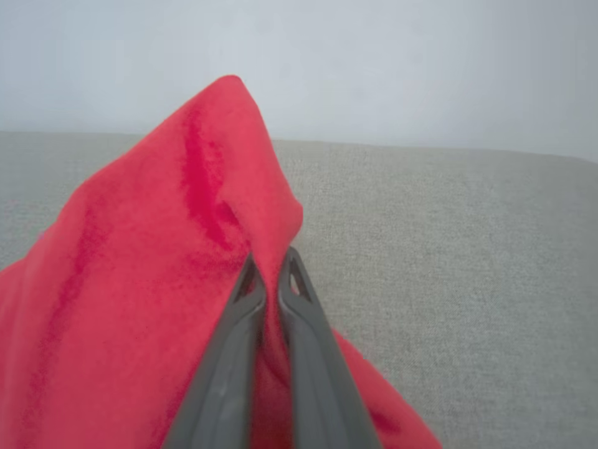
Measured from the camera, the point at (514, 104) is 448 mm away.
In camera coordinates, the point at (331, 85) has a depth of 452 mm.
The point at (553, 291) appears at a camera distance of 203 mm.
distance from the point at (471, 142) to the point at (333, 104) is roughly 222 mm
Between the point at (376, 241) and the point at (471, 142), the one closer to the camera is the point at (376, 241).
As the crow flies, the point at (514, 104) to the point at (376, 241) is 372 mm.
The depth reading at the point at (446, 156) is 337 mm.
